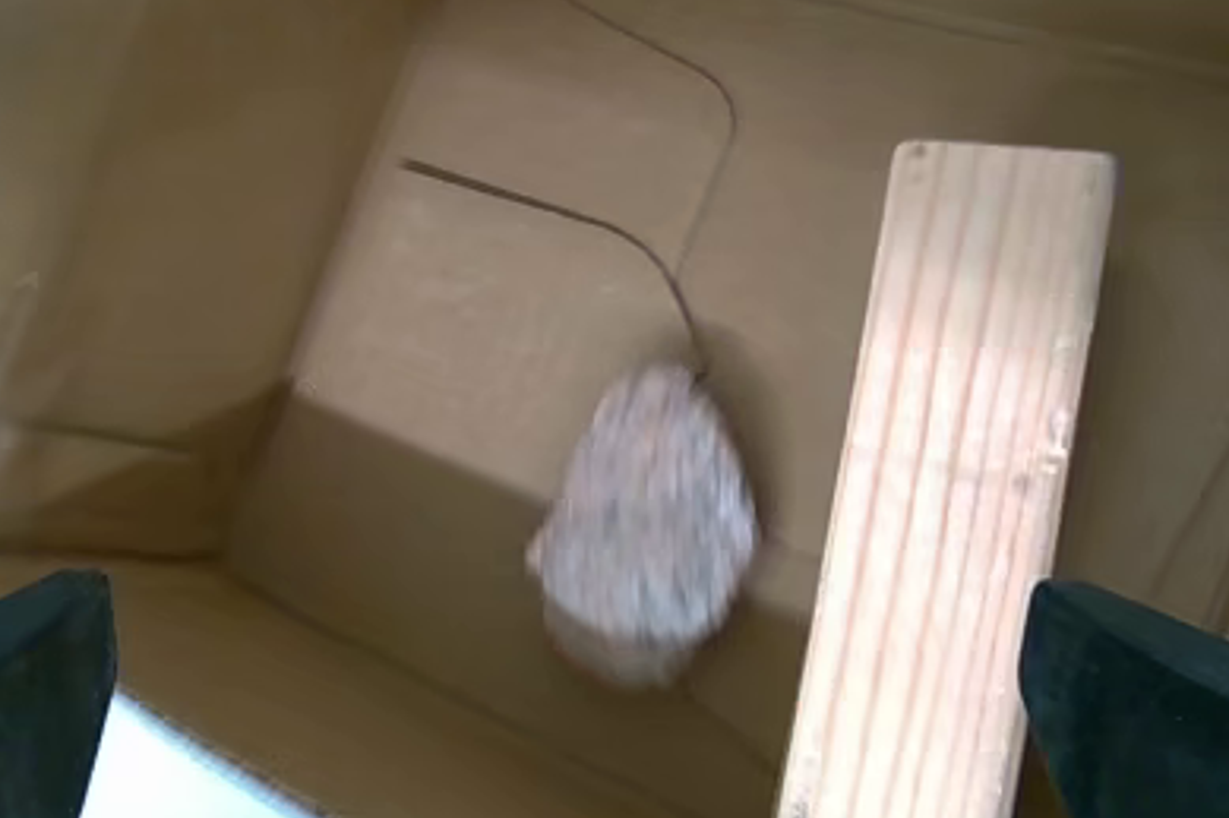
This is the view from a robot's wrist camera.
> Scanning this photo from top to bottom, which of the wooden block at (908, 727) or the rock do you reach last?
the wooden block
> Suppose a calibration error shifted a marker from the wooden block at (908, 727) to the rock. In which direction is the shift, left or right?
left
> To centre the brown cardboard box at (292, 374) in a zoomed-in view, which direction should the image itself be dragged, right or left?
right
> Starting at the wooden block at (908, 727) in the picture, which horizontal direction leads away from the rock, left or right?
right
